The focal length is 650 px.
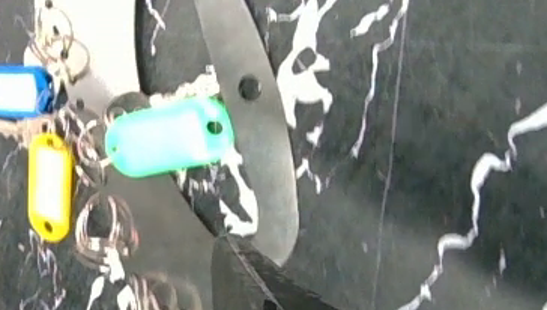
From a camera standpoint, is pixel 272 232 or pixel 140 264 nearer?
pixel 272 232

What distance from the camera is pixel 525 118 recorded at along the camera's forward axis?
178 mm

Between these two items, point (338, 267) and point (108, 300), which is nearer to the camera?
point (338, 267)

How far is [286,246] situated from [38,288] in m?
0.135

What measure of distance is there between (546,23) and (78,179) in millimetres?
172

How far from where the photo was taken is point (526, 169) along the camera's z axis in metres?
0.179

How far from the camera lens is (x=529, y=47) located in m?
0.174

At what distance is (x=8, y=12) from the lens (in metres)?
0.263

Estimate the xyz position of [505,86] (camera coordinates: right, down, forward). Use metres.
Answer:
(0.056, -0.017, 0.178)

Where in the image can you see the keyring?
(254, 110)

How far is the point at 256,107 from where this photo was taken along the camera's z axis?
0.697 feet

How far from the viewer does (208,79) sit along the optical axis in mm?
220

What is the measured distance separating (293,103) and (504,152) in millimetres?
60

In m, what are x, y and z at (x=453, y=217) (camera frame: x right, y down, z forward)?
(0.047, 0.017, 0.190)

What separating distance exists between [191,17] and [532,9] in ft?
0.329

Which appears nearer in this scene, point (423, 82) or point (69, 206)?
point (423, 82)

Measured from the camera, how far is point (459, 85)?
183 millimetres

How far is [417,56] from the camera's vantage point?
0.187m
